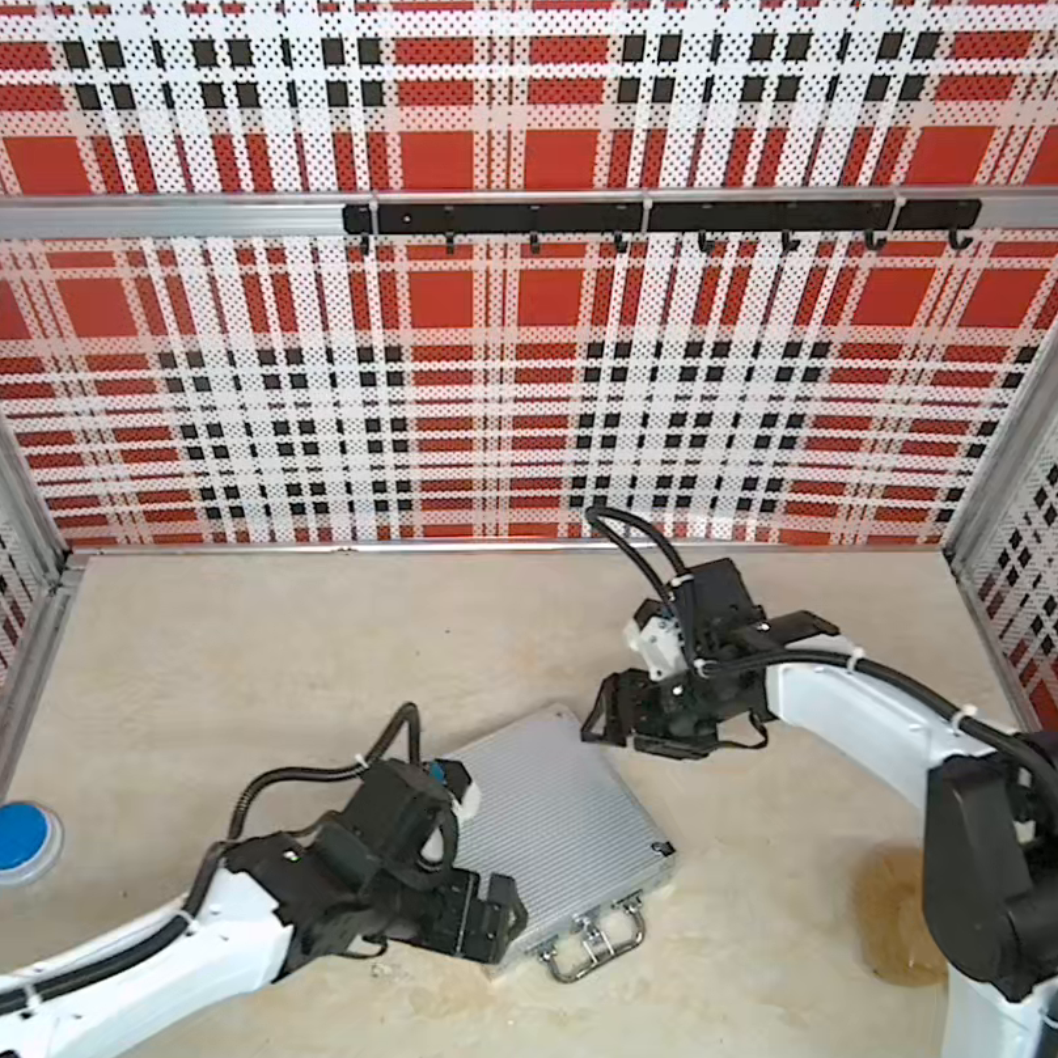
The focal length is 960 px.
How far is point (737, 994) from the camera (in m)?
0.875
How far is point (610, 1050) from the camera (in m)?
0.844
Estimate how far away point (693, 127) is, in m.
0.868
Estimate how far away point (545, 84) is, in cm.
83.9
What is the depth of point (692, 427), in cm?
115.7
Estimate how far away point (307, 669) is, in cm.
113.1
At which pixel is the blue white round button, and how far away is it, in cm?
(11, 849), 94.3 cm
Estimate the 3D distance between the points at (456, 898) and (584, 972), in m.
0.214
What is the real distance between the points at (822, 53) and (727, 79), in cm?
8.0
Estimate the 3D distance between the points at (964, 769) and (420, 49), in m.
0.712
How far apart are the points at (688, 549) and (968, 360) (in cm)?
39.2
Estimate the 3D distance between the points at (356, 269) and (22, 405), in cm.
42.5
